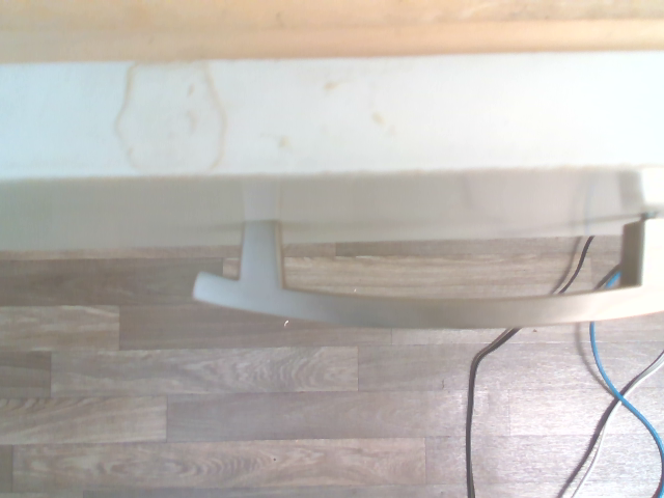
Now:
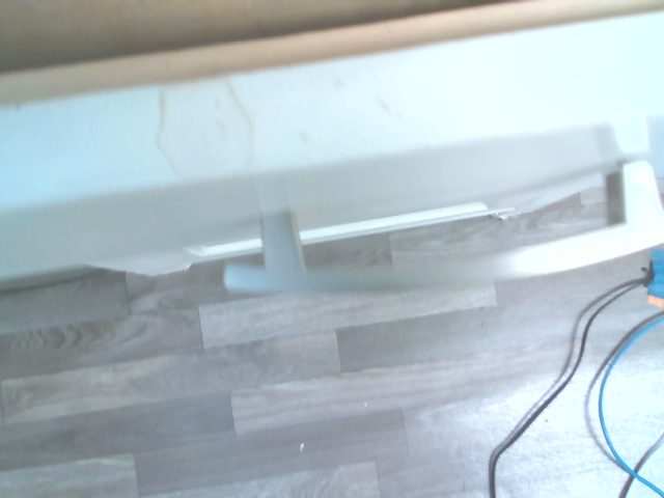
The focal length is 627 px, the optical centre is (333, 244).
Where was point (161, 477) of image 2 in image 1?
[143, 333]
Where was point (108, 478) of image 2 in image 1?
[91, 327]
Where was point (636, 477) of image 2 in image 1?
[621, 400]
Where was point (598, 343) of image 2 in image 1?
[598, 261]
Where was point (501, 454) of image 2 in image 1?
[483, 358]
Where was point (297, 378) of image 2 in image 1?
[290, 255]
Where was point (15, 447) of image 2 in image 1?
[4, 284]
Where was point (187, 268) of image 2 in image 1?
hidden
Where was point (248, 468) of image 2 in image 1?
[230, 336]
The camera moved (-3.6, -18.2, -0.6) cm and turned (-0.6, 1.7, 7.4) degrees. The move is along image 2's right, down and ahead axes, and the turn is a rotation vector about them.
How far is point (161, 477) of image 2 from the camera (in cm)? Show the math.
In image 1: (143, 333)
Lens distortion: small
Corrected for the turn = (143, 333) rotated by (0.6, -1.7, -7.4) degrees = (136, 352)
Parallax in y = 352 - 477 = -125 px
Pixels from centre = 352 - 244 = 108 px
Depth = (focal length * move down - pixels from centre * move ahead) / parallax = (627 * (-18.2) - 108 * (-0.6)) / (-125) = (-11411.4 - (-64.8)) / (-125) = -11346.6 / (-125) = 90.8 cm
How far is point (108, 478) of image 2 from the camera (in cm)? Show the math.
In image 1: (91, 327)
Lens distortion: small
Corrected for the turn = (91, 327) rotated by (0.6, -1.7, -7.4) degrees = (82, 353)
Parallax in y = 353 - 478 = -125 px
Pixels from centre = 353 - 244 = 109 px
Depth = (focal length * move down - pixels from centre * move ahead) / parallax = (627 * (-18.2) - 109 * (-0.6)) / (-125) = (-11411.4 - (-65.4)) / (-125) = -11346 / (-125) = 90.8 cm
